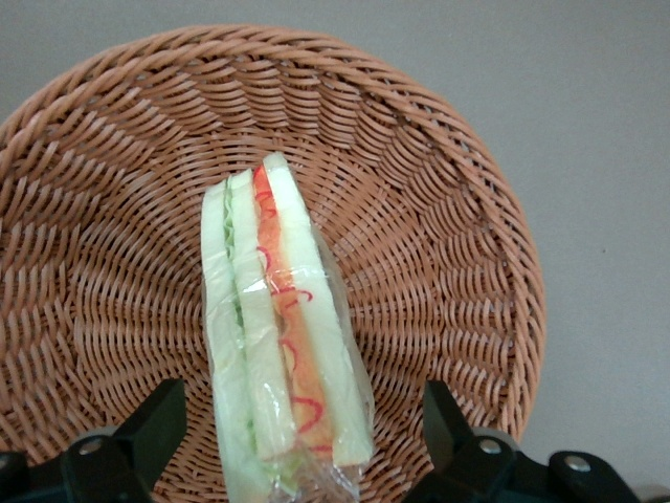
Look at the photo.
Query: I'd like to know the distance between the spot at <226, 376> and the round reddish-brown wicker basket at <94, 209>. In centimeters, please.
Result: 14.5 centimeters.
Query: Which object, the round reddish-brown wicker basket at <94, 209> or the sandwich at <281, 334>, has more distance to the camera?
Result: The round reddish-brown wicker basket.
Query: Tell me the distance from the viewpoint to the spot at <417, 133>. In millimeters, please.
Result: 193 millimeters.
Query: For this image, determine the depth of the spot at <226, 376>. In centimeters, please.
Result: 14.0 centimeters.
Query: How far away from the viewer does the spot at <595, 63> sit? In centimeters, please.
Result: 24.8 centimeters.
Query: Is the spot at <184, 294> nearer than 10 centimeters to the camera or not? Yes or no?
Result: No.
